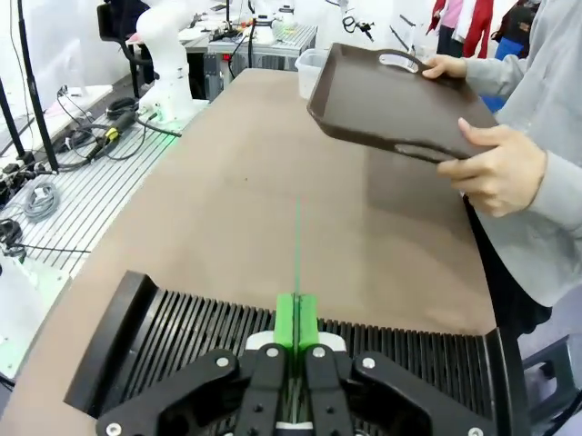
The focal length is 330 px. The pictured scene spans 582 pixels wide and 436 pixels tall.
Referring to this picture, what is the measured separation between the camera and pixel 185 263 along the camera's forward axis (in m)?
0.43

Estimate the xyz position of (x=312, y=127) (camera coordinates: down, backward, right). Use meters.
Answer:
(-0.226, -0.731, 0.049)

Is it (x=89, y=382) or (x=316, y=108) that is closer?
(x=89, y=382)

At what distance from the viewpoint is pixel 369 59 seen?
1.970 feet

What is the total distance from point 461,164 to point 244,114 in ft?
1.90

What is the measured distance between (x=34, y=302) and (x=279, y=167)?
536 mm

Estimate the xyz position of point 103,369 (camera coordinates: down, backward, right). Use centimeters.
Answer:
(14.5, -27.0, -18.9)

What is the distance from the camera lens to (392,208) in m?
0.54

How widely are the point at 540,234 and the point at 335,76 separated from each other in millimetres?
423

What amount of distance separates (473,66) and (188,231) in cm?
63.6

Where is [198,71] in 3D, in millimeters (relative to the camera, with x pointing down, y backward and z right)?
(-1234, -2348, -737)

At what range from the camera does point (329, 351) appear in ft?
0.34

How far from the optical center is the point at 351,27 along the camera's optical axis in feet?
7.76

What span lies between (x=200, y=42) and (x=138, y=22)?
3.974 feet

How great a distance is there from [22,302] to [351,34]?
3.04 meters

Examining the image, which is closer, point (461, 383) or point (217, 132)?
point (461, 383)

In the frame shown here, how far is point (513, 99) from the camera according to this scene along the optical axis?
448 mm

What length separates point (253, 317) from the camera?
1.184 feet

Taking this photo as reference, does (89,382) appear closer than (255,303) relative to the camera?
Yes

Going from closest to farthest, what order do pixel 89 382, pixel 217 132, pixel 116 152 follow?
pixel 89 382, pixel 217 132, pixel 116 152

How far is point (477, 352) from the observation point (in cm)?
32.9

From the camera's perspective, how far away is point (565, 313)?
1331mm

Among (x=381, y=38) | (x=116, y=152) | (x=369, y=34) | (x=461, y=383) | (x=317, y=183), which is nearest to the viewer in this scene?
(x=461, y=383)
